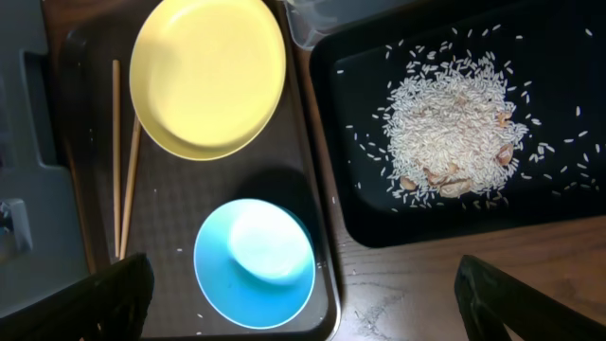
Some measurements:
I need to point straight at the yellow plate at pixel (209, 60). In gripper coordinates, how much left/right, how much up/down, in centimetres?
10.1 centimetres left / 4.0 centimetres up
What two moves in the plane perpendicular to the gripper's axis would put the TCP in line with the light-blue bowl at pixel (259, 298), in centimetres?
4.2 centimetres left / 17.8 centimetres down
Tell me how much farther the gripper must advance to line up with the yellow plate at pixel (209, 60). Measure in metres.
roughly 0.283 metres
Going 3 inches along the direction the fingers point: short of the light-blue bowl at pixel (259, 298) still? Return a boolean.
true
